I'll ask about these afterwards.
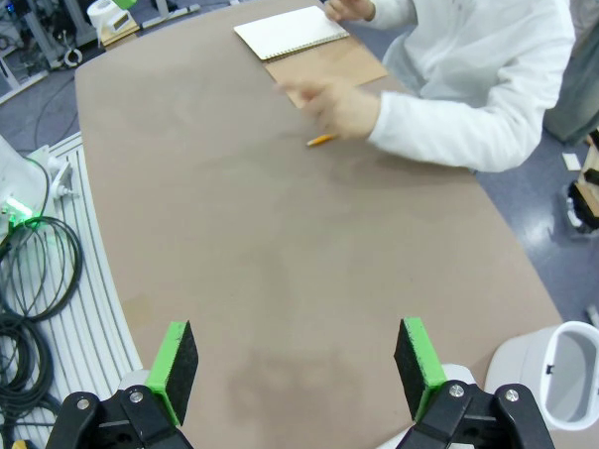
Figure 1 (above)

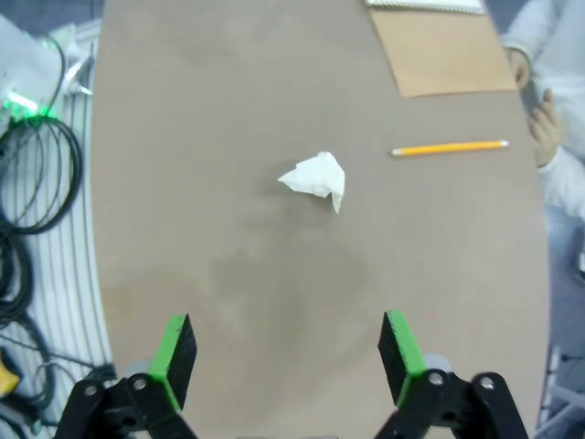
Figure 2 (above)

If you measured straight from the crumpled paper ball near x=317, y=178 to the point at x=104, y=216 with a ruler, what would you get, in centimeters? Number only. 24.8
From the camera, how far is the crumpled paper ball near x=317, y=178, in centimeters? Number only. 31.9
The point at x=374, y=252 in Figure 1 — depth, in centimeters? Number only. 50.8
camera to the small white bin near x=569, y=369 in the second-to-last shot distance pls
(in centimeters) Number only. 37.8
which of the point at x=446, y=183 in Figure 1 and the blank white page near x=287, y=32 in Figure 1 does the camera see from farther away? blank white page near x=287, y=32 in Figure 1
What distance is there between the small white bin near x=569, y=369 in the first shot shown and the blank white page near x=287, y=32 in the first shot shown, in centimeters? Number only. 80.1
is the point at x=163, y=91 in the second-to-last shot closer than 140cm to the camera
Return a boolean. True
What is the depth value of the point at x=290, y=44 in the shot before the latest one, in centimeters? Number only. 67.2
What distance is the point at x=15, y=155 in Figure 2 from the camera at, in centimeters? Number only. 47.2
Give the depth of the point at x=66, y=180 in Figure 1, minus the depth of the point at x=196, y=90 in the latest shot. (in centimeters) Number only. 33.7
